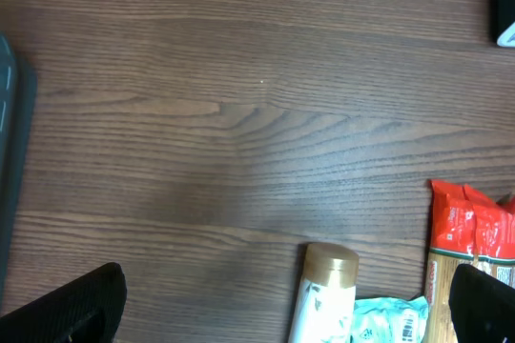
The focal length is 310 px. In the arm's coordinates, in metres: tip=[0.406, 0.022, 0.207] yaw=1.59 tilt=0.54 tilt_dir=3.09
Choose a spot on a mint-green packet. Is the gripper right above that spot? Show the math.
Mint-green packet: pixel (389, 318)
Where the gripper would land: (272, 224)
Error right in the image ~ 0.108 m
Error up in the image ~ -0.083 m
Image right, in the arm's axes = (cos(yaw), sin(yaw)) = (cos(1.59), sin(1.59)) = (-0.019, 1.000)
Image up, in the arm's axes = (-sin(yaw), cos(yaw)) = (-1.000, -0.019)
Move = error right * image right + error up * image up = 0.108 * (-0.019, 1.000) + (-0.083) * (-1.000, -0.019) = (0.081, 0.110) m
Goal = tip + move = (0.406, 0.022) + (0.081, 0.110) = (0.487, 0.132) m
Distance to move = sqrt(0.081**2 + 0.110**2) = 0.137 m
Lined up (within 0.02 m)? 0.137 >= 0.02, so no
